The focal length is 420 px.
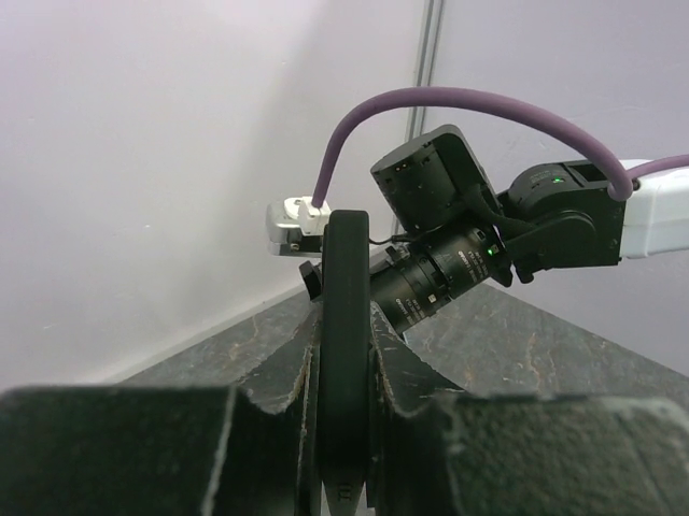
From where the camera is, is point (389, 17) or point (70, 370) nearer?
point (70, 370)

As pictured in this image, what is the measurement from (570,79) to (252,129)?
1.750 feet

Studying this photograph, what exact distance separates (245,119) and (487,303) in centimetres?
54.6

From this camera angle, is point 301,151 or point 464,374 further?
point 301,151

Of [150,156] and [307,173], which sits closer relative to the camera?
[150,156]

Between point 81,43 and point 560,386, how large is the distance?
0.758 m

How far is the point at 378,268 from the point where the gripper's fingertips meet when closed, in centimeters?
17.3

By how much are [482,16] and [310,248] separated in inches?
27.88

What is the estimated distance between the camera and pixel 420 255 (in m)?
0.313

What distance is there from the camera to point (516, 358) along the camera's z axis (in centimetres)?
68.7

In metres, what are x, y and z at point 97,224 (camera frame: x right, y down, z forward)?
(-0.308, -0.043, 0.509)

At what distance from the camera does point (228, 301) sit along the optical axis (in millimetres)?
720

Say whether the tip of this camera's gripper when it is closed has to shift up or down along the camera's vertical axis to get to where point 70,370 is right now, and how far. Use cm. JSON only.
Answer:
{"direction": "down", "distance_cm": 12.9}

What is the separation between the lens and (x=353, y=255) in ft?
0.372

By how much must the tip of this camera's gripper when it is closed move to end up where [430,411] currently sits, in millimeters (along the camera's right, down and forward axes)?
(9, -4, -108)

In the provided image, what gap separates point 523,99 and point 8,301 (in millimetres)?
831

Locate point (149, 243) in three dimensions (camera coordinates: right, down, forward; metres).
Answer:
(-0.274, -0.021, 0.570)

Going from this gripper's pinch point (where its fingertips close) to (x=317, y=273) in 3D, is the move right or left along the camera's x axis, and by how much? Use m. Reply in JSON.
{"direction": "left", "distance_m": 0.024}

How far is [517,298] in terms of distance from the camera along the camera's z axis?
0.839 m

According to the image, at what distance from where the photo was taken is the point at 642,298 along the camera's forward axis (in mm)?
728

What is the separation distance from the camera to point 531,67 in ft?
2.424

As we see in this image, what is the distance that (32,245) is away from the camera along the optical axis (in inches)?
18.34

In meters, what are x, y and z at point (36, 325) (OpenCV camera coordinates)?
(-0.377, 0.079, 0.499)

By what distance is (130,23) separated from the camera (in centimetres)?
45.5

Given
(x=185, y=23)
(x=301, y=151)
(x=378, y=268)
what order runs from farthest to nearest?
(x=301, y=151) → (x=185, y=23) → (x=378, y=268)

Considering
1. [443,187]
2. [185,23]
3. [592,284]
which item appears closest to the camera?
[443,187]

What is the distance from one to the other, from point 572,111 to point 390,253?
58.3cm
